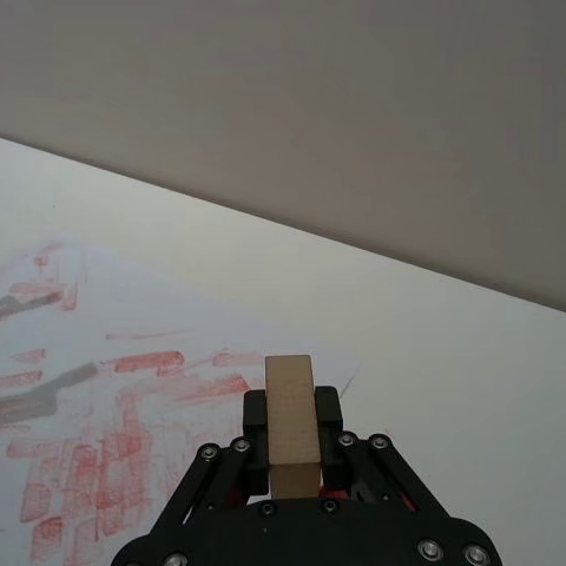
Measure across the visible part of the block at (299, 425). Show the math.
True span ≈ 1.7 cm
Endpoints: (266, 427), (319, 425)
Span in the image = sqrt((319 - 266)^2 + (427 - 425)^2) = 53 px
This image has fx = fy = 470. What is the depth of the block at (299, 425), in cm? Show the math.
Depth = focal length * true span / span in the image = 470 * 1.7 / 53 = 15.1 cm
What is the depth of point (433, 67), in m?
0.318
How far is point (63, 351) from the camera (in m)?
0.289
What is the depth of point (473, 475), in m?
0.234
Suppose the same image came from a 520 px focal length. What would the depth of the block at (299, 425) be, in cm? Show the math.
Depth = focal length * true span / span in the image = 520 * 1.7 / 53 = 16.7 cm
